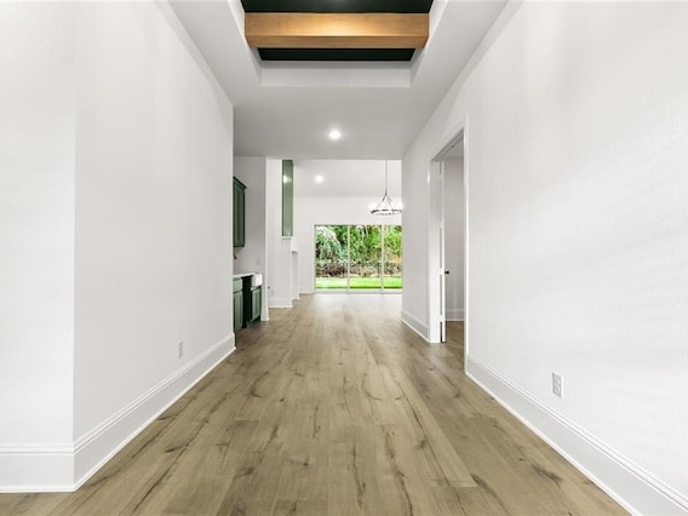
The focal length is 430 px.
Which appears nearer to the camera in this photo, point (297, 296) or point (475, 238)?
point (475, 238)

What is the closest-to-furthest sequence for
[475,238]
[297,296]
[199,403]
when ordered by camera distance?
[199,403]
[475,238]
[297,296]

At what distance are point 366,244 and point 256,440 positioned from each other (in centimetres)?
1106

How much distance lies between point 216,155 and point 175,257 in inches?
54.2

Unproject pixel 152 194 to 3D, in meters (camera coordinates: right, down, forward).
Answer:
(-1.16, -0.38, 2.61)

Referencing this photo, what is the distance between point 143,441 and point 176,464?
14.7 inches

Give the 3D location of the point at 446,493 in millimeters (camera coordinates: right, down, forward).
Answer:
(422, 971, 1775)

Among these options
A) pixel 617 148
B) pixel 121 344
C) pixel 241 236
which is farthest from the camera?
pixel 241 236

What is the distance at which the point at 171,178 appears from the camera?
2915mm

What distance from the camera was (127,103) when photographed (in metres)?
2.30

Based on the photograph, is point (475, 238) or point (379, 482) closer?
point (379, 482)

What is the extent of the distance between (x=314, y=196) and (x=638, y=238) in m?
11.4

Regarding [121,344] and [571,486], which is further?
[121,344]

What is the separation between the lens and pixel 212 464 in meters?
2.03

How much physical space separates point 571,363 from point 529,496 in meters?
0.65

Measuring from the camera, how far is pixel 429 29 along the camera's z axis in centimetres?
337

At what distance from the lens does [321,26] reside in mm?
3374

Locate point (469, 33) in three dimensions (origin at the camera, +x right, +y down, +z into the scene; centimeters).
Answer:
(93, -167, 319)

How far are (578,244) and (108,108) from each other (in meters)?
2.34

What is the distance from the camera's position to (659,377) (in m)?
1.53

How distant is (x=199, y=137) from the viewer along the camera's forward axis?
3.51m

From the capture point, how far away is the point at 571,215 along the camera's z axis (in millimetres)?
2065

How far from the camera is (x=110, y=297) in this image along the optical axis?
6.95ft
